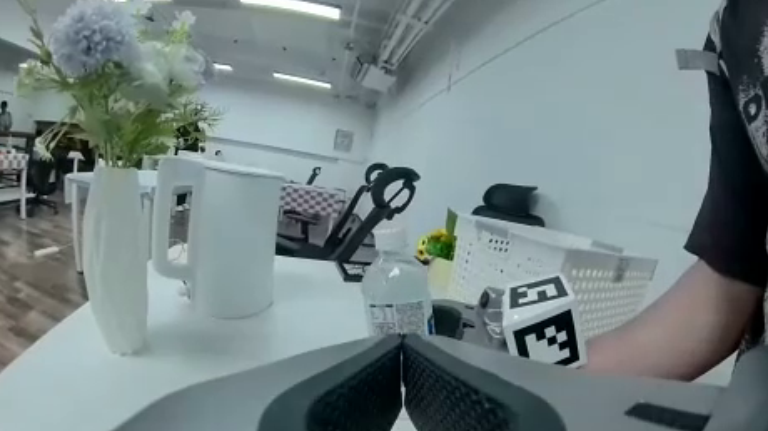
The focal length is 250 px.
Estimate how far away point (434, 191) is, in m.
2.485
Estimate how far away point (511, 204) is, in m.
1.256
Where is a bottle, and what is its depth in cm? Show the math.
Location: (394, 284)
Edge pixels: (362, 284), (427, 279)
Span in the image = √((427 - 362)² + (284 - 279)²) = 65 px
Actual span ≈ 6.2 cm
Depth = focal length × actual span / span in the image = 250 × 6.2 / 65 = 23.8 cm
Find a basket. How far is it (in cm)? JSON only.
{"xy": [498, 254], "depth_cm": 35.5}
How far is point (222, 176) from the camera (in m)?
0.303
